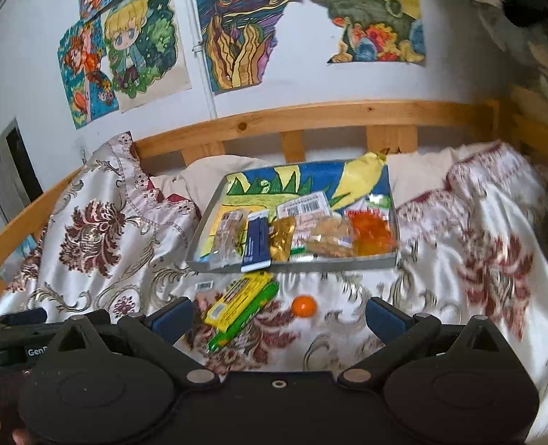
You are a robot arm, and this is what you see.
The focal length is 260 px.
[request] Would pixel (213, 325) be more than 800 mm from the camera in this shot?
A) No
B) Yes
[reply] A
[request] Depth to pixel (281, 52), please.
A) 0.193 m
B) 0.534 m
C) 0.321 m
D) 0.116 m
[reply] B
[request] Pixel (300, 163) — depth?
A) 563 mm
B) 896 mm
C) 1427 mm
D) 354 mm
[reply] A
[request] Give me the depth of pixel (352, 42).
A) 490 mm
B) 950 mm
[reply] A
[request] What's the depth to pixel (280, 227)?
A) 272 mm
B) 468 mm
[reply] B
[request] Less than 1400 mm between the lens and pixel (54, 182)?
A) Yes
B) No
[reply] A
